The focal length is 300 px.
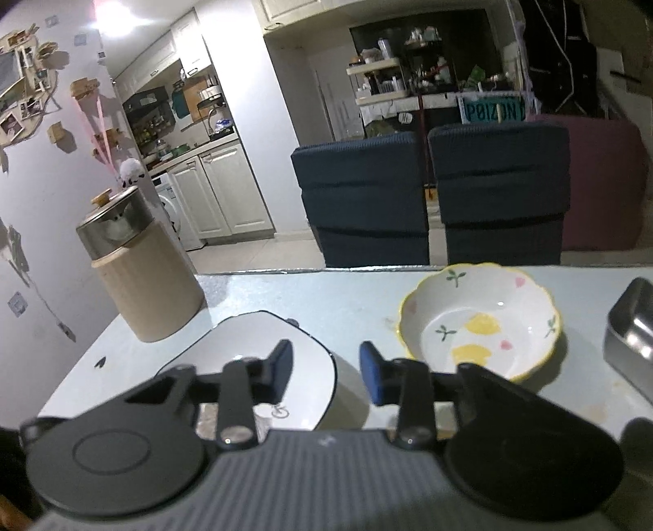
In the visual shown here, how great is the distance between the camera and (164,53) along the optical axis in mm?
1701

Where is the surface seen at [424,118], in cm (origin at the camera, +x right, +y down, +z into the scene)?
(57.5, -92.8, 152.9)

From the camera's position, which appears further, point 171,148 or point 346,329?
point 171,148

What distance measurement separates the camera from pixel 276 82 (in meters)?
1.59

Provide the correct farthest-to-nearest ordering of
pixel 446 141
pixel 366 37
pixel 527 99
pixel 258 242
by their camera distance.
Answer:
1. pixel 258 242
2. pixel 366 37
3. pixel 527 99
4. pixel 446 141

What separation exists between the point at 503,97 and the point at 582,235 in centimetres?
86.8

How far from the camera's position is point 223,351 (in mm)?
317

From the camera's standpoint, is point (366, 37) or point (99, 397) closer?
point (99, 397)

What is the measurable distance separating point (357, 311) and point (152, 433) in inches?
12.40

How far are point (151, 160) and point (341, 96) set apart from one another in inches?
82.35

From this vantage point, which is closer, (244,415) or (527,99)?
(244,415)

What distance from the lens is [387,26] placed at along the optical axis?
1.47 metres

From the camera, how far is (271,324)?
31.5 cm

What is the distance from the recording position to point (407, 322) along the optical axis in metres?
0.27

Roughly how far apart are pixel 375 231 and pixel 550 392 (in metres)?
0.67

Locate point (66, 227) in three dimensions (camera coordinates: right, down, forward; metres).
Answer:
(-0.808, -0.159, 0.680)

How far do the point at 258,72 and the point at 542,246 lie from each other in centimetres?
182.8

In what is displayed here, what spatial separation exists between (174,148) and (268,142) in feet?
5.03

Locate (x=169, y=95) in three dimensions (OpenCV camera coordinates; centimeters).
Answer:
(-158.2, -185.0, 237.5)

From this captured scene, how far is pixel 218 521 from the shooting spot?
3.4 cm

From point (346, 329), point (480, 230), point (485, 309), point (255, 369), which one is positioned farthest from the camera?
point (480, 230)

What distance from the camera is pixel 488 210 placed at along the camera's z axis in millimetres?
680

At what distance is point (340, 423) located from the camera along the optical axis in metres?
0.24
